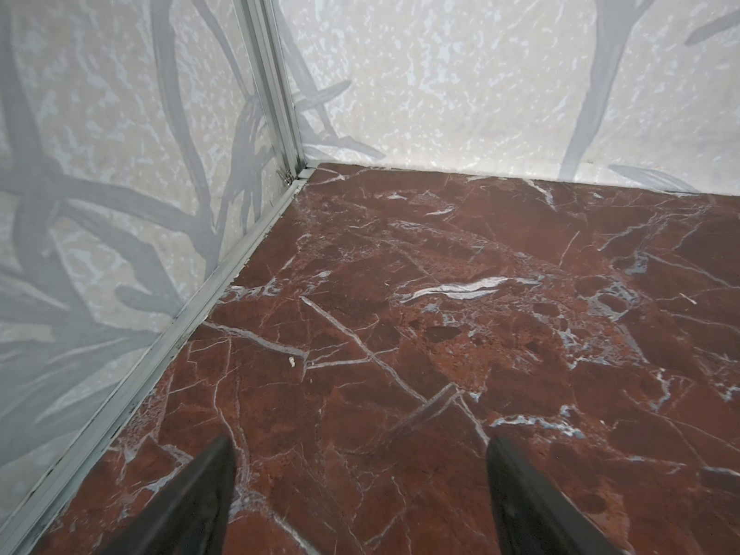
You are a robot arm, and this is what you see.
Query: delta depth pixel <188, 113> vs pixel <101, 85>? Reply in plain English.
Result: Something like 7.8cm.
Query: delta depth pixel <501, 67> vs pixel <545, 339>? Reply in plain English.
Result: Something like 11.2cm.
Query: how far away is pixel <58, 227> from the camera in this shot
Reply in plain English.
Result: Depth: 23.6cm.
Query: Is pixel <286, 395> at less than 10cm from the camera?
Result: no
Query: camera to pixel <376, 382> distance pls
Reply in plain English.
Result: Its depth is about 23.0cm.
Query: Estimate the distance that separates pixel <58, 227> and pixel <501, 67>. Reply in plain English.
Result: 44.9cm or so.
